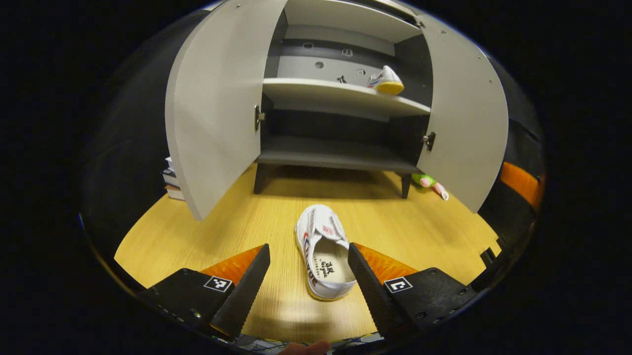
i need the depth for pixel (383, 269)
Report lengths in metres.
0.089 m
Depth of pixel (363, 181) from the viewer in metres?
0.539 m
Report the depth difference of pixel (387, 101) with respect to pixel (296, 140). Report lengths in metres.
-0.215 m
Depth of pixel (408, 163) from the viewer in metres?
0.420 m
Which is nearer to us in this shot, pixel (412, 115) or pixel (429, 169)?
Pixel (429, 169)
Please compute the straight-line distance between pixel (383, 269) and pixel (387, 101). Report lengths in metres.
0.391 m
